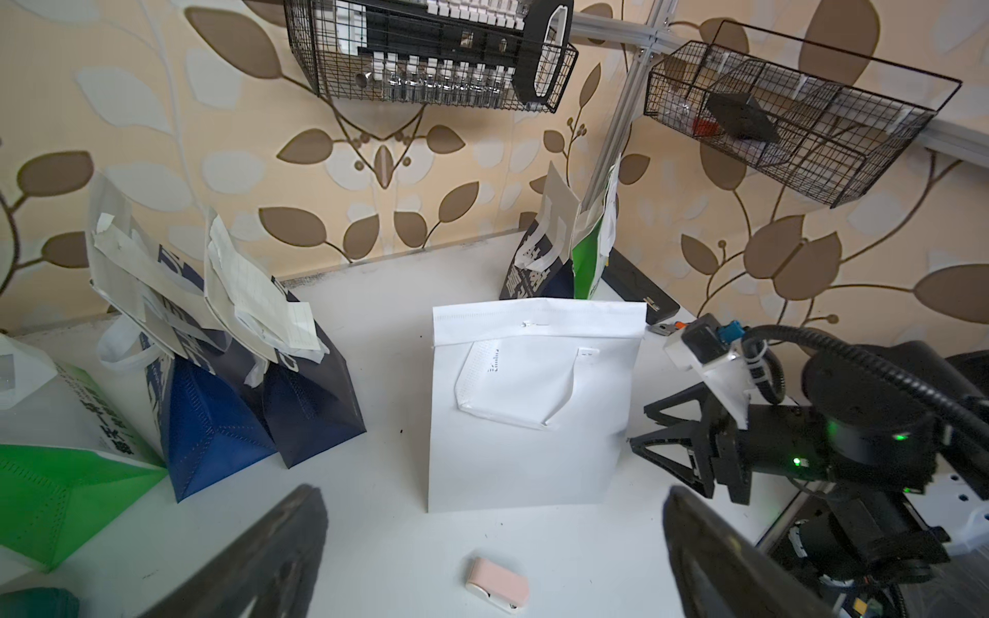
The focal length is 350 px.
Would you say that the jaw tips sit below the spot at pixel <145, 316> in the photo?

Yep.

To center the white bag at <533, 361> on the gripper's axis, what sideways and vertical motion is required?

Right 4.3 cm and down 12.6 cm.

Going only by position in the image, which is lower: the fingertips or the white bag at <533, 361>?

The fingertips.

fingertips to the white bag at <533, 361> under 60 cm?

Yep.

